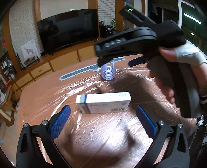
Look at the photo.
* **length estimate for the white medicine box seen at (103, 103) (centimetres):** 9.1
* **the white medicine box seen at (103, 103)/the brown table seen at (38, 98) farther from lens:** brown table
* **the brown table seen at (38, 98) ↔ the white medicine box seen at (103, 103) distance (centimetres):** 20.3
